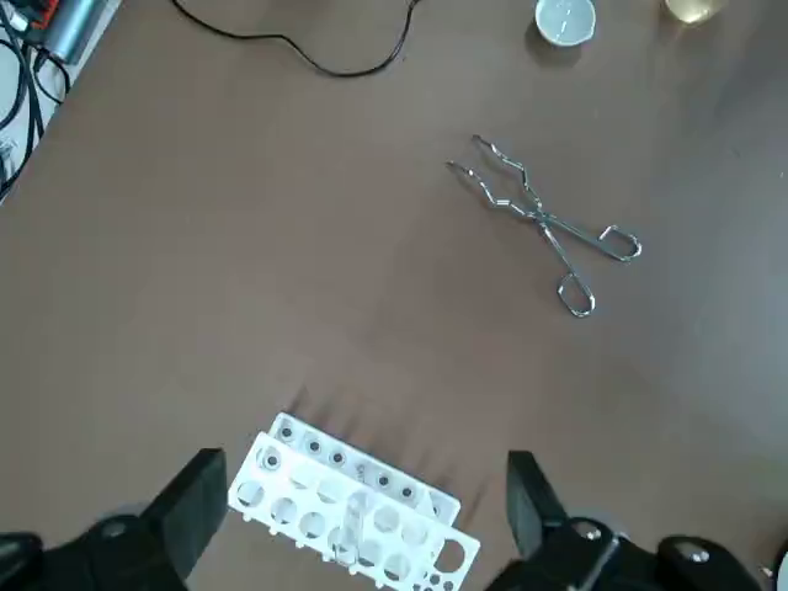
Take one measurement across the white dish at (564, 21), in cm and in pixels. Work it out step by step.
Real size ≈ 6.6 cm
Edge pixels: (536, 23), (595, 23)
Size in pixels = 595 − 536 = 59 px
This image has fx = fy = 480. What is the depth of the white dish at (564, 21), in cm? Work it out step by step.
Distance from the camera = focal length × real size ÷ size in pixels = 480 × 6.6 ÷ 59 = 53.7 cm
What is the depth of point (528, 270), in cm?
52.9
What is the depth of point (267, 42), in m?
0.520
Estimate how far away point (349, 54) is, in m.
0.525
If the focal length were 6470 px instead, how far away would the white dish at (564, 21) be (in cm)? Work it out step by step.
Distance from the camera = focal length × real size ÷ size in pixels = 6470 × 6.6 ÷ 59 = 723.8 cm
